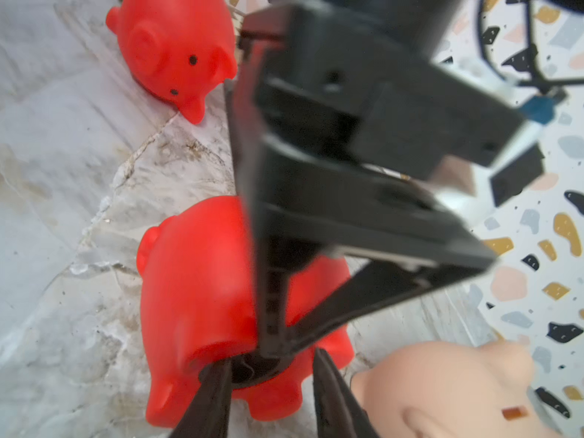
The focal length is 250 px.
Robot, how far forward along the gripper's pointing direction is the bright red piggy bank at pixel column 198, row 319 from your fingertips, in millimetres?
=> ~11 mm
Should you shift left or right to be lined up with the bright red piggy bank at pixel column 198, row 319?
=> left
